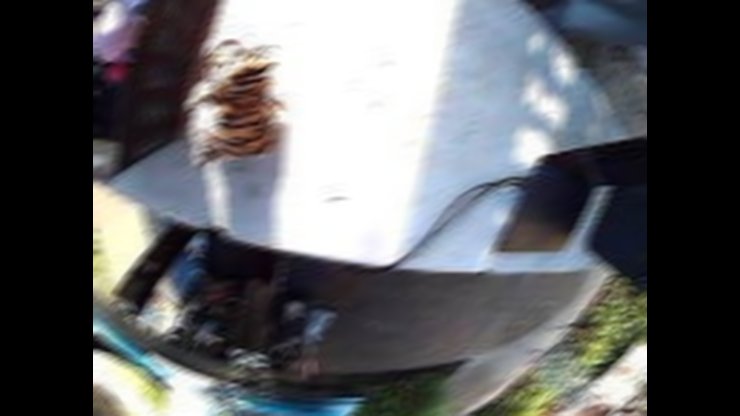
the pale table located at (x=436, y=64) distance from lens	0.267 metres
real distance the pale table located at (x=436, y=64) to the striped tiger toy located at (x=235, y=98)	0.273 metres
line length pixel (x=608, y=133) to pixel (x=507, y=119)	0.477 metres
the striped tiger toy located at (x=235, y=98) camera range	0.198 metres
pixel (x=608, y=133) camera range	0.374 metres
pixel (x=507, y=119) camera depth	0.318 metres
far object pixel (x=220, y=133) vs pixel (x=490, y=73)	pixel (x=490, y=73)
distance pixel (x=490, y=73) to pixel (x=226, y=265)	0.765 metres
